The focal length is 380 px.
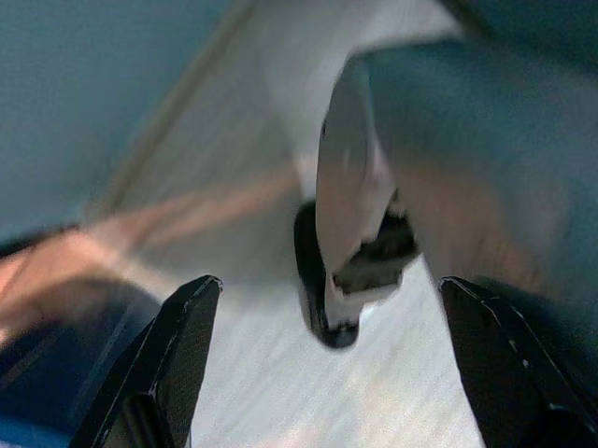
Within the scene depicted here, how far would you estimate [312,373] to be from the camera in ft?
1.731

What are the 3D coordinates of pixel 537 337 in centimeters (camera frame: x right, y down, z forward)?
(4.6, 2.2, 7.4)

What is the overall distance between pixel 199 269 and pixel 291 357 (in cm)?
17.3

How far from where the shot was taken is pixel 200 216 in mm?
485

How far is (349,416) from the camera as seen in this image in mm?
545

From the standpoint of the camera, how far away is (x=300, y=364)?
1.715 ft

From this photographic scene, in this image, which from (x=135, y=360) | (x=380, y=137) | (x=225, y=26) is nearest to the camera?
(x=135, y=360)

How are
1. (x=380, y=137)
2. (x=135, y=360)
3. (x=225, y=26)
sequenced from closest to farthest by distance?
(x=135, y=360)
(x=380, y=137)
(x=225, y=26)

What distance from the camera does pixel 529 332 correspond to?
0.242 feet

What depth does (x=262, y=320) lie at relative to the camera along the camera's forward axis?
0.505m

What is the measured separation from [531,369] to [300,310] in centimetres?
45.3

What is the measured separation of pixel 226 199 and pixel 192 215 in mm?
47

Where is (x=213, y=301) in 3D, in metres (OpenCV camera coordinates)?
(-0.026, 0.023, 0.111)

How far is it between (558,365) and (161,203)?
18.31 inches

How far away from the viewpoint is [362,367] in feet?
1.762

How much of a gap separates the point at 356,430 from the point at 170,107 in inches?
19.95

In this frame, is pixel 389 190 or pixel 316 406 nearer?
pixel 389 190

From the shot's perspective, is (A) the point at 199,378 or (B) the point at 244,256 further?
(B) the point at 244,256

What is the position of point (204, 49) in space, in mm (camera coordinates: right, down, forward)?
(-112, -200, 438)

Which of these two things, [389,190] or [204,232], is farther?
[204,232]

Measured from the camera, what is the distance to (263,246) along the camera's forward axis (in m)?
0.497

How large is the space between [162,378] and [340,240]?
204 mm

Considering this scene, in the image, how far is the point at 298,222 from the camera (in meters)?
0.494
